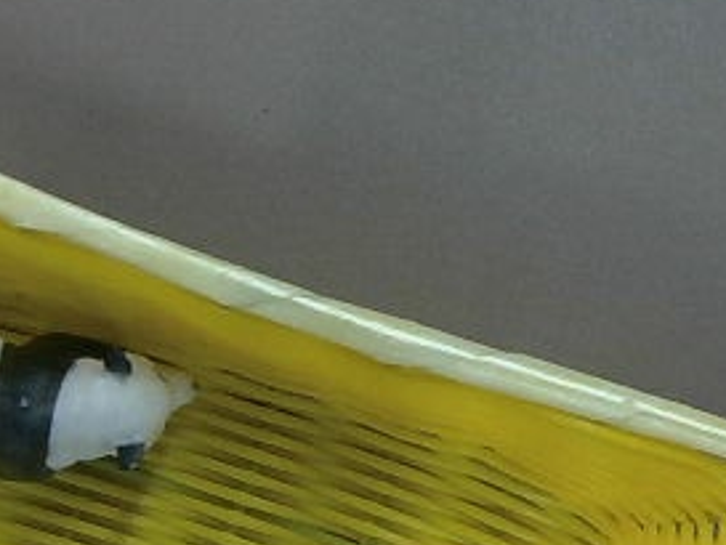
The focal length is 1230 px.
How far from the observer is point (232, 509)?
337mm

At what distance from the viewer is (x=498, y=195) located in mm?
351

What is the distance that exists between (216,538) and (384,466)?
4.7 centimetres

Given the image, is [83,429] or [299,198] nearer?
[83,429]

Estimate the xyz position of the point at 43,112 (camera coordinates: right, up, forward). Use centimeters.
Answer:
(-8.8, 4.5, 35.7)

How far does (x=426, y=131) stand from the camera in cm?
35.3

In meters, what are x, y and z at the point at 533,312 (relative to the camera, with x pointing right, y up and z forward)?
(0.048, -0.011, 0.347)

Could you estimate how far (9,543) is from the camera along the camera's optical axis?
33.8cm

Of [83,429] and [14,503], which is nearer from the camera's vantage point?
[83,429]

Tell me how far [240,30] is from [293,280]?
7.3 centimetres

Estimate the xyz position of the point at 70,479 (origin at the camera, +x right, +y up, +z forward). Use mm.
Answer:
(-75, -54, 338)

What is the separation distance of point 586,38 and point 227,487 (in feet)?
0.530

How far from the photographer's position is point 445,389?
0.284m

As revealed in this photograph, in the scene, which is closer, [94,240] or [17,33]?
[94,240]

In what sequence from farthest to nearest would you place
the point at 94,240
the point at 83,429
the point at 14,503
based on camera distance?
the point at 14,503
the point at 83,429
the point at 94,240

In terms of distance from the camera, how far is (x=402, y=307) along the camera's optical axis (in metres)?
0.348

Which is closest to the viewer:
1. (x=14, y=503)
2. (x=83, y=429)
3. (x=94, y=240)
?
(x=94, y=240)

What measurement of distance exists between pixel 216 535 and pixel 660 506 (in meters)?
0.117

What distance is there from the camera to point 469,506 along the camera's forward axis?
333mm

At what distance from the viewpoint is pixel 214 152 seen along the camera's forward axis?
0.355 metres

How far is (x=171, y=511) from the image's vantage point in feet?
1.105

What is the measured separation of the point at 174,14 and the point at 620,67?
0.423ft

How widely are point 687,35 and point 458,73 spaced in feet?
0.226
